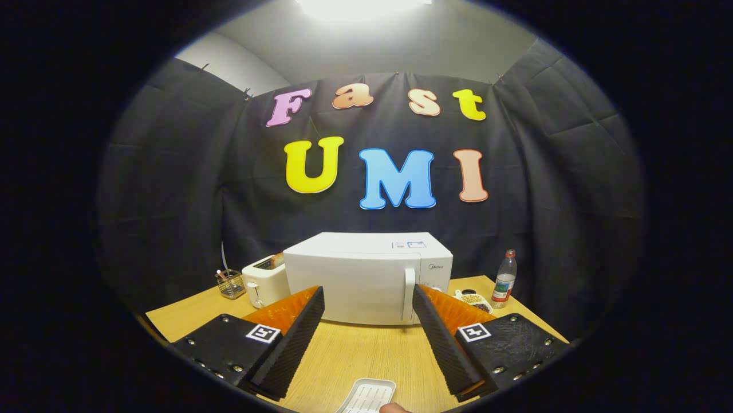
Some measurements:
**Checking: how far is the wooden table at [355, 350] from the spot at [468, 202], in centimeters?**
75.9 centimeters

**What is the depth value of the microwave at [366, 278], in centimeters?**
37.2 centimeters

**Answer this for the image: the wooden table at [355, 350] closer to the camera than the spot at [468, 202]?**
yes

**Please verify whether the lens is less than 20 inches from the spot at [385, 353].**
yes

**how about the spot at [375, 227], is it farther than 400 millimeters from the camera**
yes

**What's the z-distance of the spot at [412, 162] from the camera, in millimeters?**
781 millimeters

